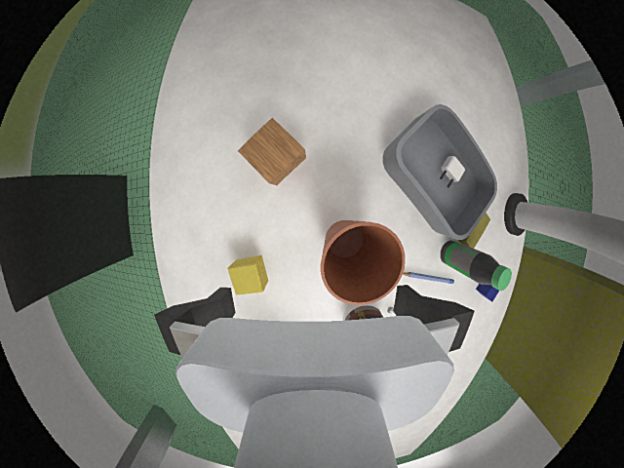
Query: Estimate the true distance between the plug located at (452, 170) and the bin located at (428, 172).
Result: Roughly 4.1 cm.
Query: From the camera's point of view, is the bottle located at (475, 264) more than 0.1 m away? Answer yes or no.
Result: Yes.
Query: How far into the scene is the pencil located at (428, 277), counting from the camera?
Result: Roughly 29.8 cm.
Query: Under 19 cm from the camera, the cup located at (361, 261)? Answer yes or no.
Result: No.
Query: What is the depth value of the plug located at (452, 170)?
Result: Roughly 25.1 cm.
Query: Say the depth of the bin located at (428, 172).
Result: Roughly 27.1 cm.
